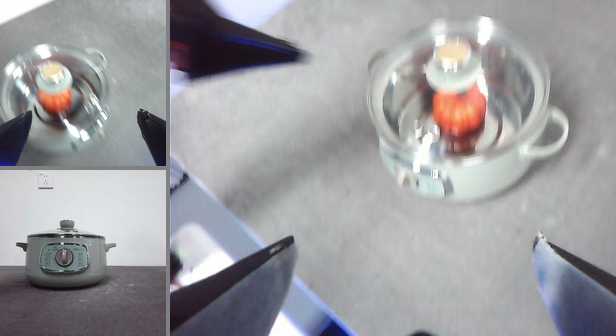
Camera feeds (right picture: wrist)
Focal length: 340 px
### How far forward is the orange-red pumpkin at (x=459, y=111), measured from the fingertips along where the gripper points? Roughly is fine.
The orange-red pumpkin at (x=459, y=111) is 14 inches ahead.

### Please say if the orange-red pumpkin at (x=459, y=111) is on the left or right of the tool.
The orange-red pumpkin at (x=459, y=111)? right.

